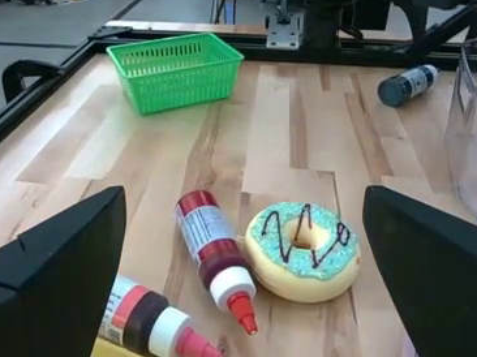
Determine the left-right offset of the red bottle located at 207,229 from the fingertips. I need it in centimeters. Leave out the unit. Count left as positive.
+1.2
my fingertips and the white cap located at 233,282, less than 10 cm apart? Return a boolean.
false
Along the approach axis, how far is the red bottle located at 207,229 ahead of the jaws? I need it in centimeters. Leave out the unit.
16.3
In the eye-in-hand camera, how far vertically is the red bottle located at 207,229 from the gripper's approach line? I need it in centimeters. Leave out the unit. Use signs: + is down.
+11.7
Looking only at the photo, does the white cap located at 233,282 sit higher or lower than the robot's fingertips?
lower
